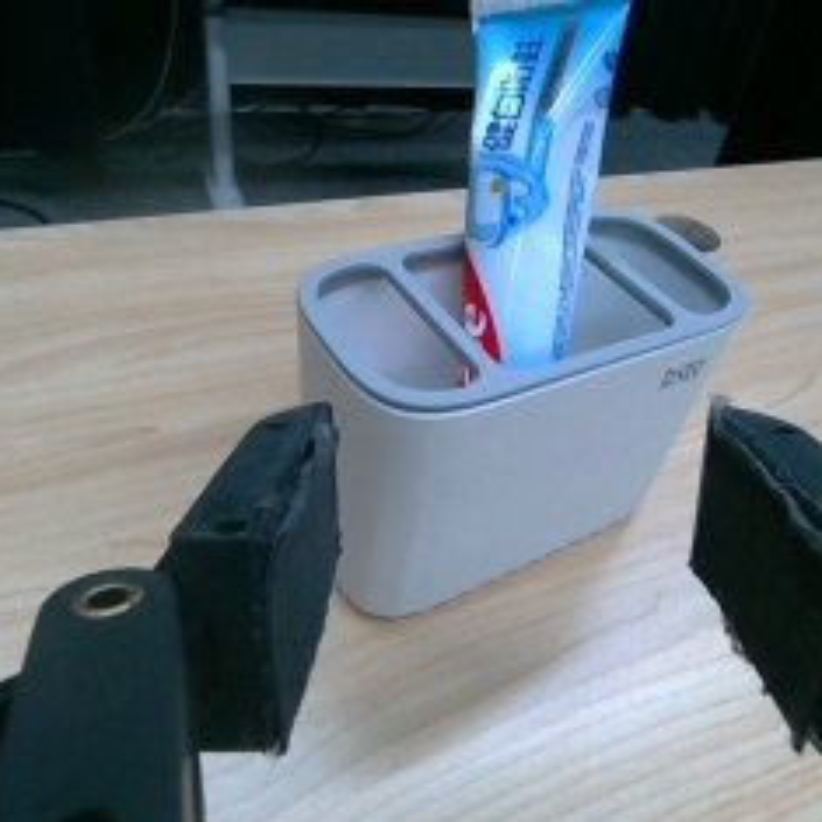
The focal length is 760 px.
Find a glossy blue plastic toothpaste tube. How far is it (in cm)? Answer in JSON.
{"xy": [547, 43], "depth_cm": 24.7}
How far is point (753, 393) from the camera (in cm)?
41.2
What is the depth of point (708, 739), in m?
0.266
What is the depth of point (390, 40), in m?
1.563
